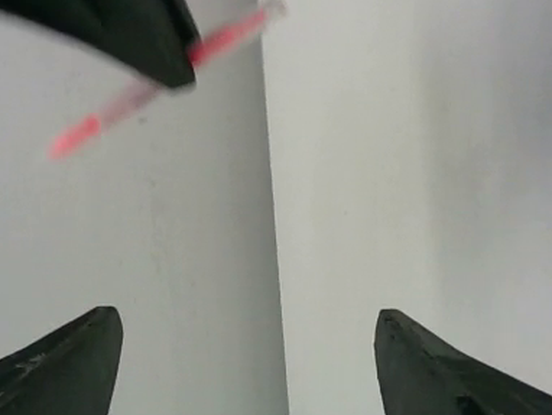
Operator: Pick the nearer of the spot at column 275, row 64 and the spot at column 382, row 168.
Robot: The spot at column 382, row 168
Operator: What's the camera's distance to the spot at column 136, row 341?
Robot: About 25.5 inches
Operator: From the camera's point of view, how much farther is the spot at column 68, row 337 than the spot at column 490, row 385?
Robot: About 1.0 inches
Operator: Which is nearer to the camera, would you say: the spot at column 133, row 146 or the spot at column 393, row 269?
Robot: The spot at column 393, row 269
